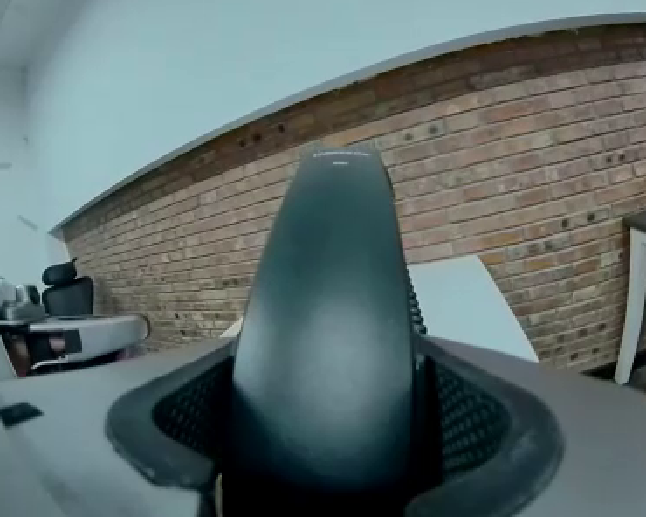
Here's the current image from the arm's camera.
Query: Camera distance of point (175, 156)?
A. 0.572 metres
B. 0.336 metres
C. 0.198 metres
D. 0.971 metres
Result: D.
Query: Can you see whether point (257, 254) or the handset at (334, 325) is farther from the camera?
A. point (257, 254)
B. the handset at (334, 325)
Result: A.
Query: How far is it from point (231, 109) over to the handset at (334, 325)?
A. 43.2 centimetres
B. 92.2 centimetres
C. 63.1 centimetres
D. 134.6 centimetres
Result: B.
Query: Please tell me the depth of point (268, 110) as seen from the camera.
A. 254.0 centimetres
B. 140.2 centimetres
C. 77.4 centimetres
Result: C.
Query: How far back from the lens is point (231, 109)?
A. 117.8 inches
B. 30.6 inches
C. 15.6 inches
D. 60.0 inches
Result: B.
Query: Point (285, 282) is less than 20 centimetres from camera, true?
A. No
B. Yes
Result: B.
